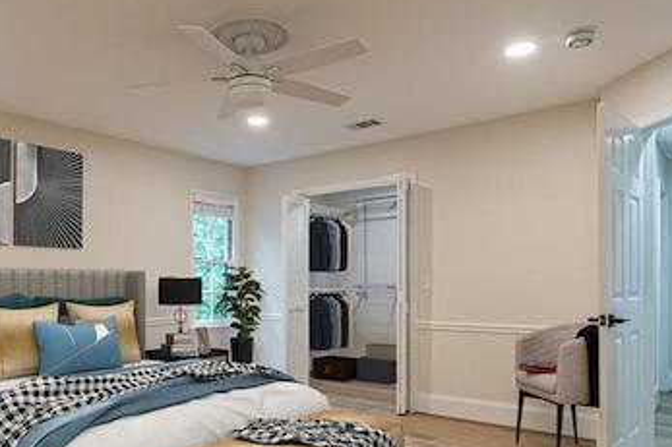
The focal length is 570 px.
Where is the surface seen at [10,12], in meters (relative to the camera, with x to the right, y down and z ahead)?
(-1.68, -1.09, 2.73)

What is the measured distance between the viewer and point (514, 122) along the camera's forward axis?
17.2ft

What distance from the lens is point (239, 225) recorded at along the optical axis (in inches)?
263

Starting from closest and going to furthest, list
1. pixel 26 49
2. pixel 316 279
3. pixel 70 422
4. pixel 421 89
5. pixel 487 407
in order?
pixel 70 422
pixel 26 49
pixel 421 89
pixel 487 407
pixel 316 279

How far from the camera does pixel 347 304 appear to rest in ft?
24.8

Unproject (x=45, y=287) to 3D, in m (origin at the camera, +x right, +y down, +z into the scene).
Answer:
(-2.38, 0.52, 4.27)

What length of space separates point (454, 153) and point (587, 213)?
4.05 feet

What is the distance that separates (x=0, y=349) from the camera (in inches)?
127

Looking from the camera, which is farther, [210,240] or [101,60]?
[210,240]

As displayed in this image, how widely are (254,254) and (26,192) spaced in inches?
113

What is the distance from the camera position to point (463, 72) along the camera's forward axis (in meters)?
4.05

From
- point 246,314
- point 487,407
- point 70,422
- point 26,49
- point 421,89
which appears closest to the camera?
point 70,422

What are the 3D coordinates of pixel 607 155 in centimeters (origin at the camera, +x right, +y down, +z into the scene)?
(153, -38, 368)

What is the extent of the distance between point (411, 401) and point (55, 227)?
3.64m

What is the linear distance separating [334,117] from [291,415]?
265cm

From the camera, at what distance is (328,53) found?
2677mm

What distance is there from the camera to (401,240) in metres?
5.52

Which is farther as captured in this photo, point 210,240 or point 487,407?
point 210,240

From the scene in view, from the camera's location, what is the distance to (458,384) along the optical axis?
5300 millimetres

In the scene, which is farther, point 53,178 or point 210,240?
point 210,240

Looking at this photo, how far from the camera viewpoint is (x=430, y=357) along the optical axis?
215 inches

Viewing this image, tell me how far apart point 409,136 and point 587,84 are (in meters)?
1.63

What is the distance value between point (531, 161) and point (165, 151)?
11.2ft
